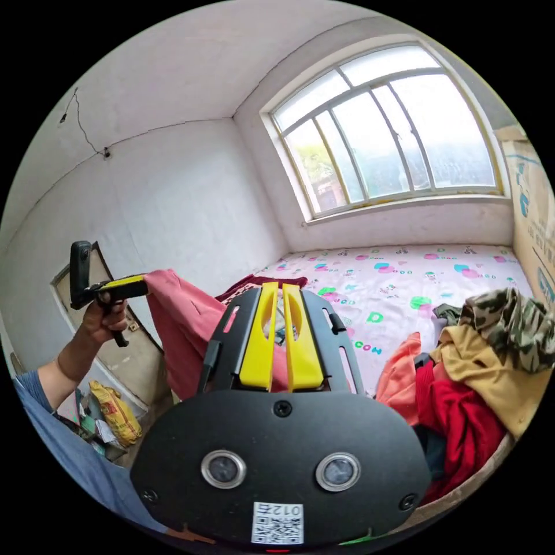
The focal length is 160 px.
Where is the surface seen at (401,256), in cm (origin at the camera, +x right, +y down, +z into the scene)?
(134.2, -26.5, 147.8)

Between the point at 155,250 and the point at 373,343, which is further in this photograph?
the point at 155,250

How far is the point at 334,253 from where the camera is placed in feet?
7.663

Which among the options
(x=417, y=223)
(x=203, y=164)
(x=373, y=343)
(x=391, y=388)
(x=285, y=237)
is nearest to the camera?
(x=391, y=388)

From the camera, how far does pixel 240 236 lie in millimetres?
2664

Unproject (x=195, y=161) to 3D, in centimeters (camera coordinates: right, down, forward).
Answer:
(-136.4, -195.2, 200.7)

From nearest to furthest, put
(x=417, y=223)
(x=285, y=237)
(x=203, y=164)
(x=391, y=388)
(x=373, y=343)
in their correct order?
(x=391, y=388) → (x=373, y=343) → (x=417, y=223) → (x=203, y=164) → (x=285, y=237)

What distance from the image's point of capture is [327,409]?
4.4 centimetres

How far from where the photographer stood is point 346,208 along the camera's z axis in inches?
87.43

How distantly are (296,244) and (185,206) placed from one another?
2083mm

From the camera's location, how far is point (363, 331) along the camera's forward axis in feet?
3.054

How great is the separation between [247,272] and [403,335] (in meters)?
2.480

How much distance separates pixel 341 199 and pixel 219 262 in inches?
85.69

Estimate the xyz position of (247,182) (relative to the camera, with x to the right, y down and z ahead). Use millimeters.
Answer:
(-585, -1774, 2600)

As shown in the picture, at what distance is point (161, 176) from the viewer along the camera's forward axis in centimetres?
175.3

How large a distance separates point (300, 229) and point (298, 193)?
65.1 centimetres

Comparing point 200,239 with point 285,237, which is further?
point 285,237

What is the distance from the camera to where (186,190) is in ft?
6.644

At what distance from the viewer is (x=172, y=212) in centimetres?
196.4

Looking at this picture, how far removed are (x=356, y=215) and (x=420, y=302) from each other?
59.64 inches

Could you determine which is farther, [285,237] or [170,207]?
[285,237]

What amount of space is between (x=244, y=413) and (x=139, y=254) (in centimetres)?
263.8

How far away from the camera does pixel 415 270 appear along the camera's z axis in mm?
1172
